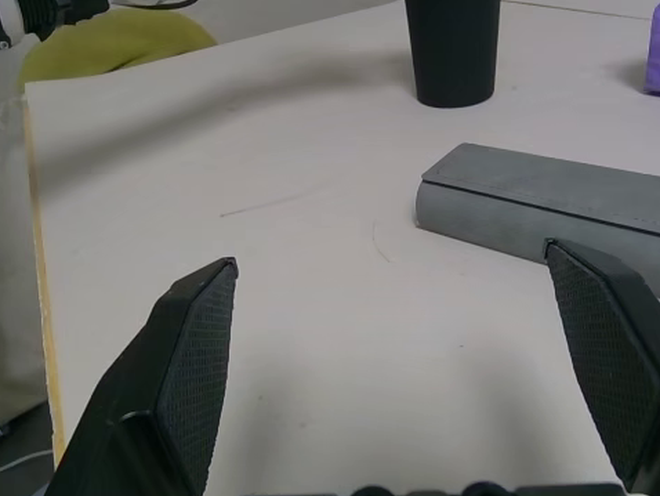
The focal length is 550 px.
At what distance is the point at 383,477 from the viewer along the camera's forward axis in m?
0.169

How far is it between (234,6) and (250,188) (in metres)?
0.835

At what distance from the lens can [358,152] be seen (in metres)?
0.372

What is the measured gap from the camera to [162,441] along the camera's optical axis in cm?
8.4

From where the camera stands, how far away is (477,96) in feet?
1.355

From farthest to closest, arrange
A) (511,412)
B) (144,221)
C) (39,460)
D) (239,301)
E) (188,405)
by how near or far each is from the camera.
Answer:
(39,460) > (144,221) > (239,301) > (511,412) > (188,405)

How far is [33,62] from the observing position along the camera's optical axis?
83.6 cm

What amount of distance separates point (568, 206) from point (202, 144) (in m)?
0.290

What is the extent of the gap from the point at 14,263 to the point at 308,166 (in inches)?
36.05

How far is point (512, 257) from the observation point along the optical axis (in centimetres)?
25.0

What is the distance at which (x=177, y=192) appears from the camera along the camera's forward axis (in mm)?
361

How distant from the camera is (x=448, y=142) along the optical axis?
36.5cm

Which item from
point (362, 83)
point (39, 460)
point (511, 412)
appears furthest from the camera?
point (39, 460)

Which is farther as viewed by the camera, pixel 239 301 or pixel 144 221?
pixel 144 221

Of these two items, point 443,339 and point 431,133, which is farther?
point 431,133

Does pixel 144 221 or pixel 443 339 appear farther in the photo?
pixel 144 221

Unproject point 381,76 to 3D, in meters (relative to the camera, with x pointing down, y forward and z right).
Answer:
(-0.161, 0.503, 0.049)

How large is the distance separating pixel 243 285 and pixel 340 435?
10.3 centimetres

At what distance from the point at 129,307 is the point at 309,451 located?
5.03 inches

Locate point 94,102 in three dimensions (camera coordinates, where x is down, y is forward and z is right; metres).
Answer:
(-0.148, 0.556, -0.240)

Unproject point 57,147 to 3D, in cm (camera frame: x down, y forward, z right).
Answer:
(-8.5, 46.1, -23.0)

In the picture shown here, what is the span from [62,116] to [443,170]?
41.7cm

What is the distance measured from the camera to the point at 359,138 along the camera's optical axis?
0.393m
